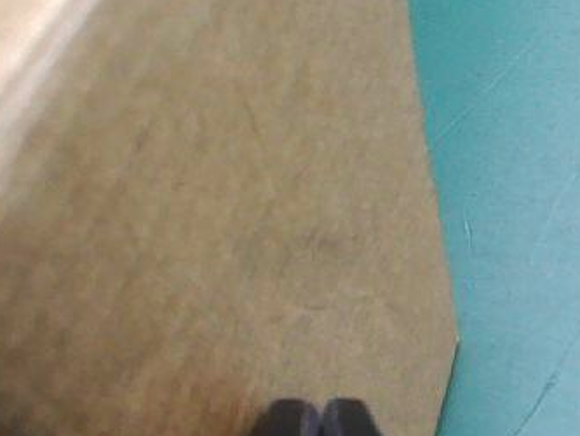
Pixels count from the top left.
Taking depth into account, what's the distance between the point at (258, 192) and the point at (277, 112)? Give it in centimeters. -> Approx. 1.0 cm.
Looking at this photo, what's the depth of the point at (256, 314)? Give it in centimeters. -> Approx. 11.0 cm.
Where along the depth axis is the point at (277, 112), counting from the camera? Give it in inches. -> Approx. 4.2 in.
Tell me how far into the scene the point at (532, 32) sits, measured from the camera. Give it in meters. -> Approx. 0.289 m.
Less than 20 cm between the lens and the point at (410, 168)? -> Yes.
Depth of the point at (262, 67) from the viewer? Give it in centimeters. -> Approx. 10.1 cm.
